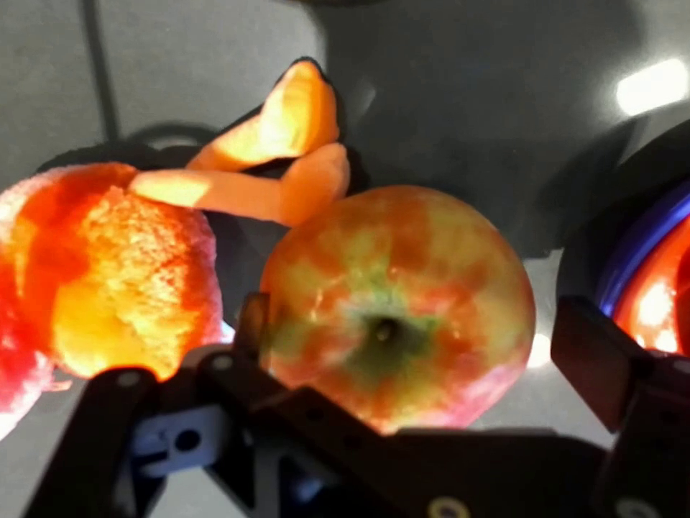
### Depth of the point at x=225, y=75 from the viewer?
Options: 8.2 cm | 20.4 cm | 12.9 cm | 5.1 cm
20.4 cm

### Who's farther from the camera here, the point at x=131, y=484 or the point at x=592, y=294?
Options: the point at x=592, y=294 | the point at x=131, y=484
the point at x=592, y=294

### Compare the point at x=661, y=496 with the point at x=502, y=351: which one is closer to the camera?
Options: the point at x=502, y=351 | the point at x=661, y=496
the point at x=661, y=496

